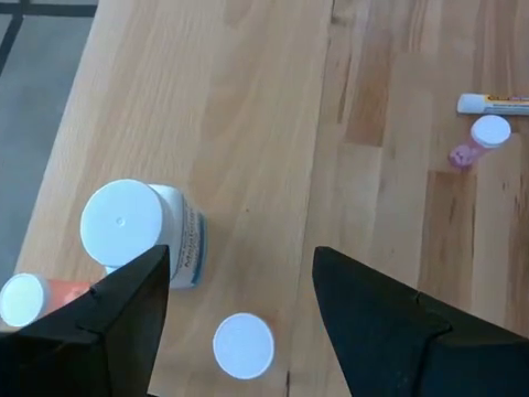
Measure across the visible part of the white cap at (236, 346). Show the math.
Physical span ≈ 2.6 cm
Edges: (213, 346), (273, 346)
Apparent span = 273 - 213 = 60 px
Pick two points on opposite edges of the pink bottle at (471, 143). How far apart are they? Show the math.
Physical span ≈ 6.2 cm
Edges: (449, 159), (506, 120)
Apparent span = √((506 - 449)² + (159 - 120)²) = 69 px
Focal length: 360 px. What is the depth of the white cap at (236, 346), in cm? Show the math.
Distance from the camera = focal length · physical span / apparent span = 360 · 2.6 / 60 = 15.6 cm
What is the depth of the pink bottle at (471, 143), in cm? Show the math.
Distance from the camera = focal length · physical span / apparent span = 360 · 6.2 / 69 = 32.3 cm
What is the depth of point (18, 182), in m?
1.50
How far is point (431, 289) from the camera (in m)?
0.32
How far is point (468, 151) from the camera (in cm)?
32.9
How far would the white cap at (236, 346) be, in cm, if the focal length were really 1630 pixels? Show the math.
Distance from the camera = focal length · physical span / apparent span = 1630 · 2.6 / 60 = 70.6 cm
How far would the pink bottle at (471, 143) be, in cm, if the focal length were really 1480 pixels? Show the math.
Distance from the camera = focal length · physical span / apparent span = 1480 · 6.2 / 69 = 133.0 cm
